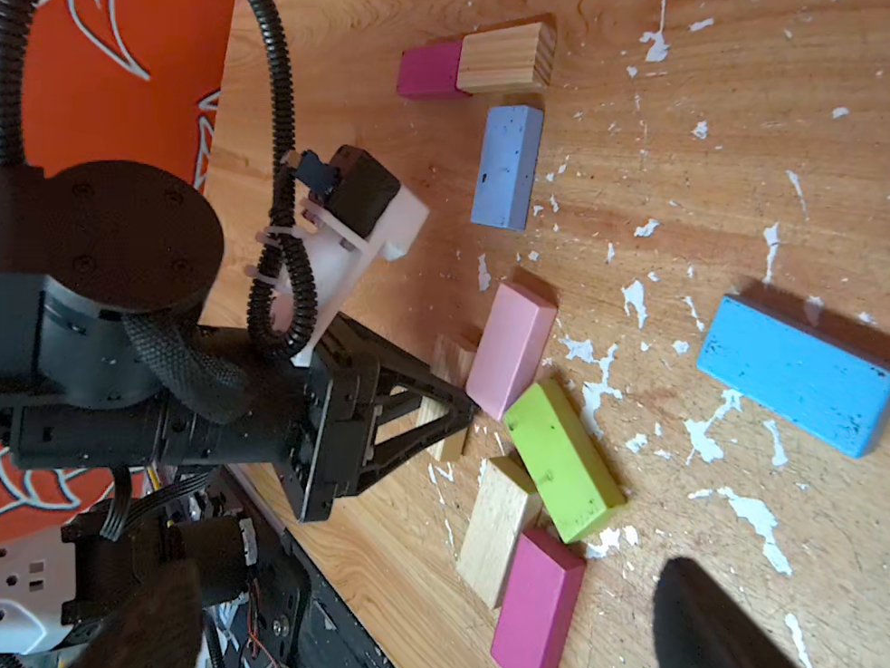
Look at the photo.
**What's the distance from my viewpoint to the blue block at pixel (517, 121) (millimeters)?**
319 mm.

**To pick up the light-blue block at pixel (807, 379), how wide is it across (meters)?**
Somewhere near 0.028 m.

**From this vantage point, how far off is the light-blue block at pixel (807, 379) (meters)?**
Roughly 0.205 m.

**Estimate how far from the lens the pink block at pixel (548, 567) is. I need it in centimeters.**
The camera is 27.4 cm from the pink block at pixel (548, 567).

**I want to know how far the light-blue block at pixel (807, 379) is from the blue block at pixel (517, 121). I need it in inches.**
Roughly 6.9 in in a straight line.

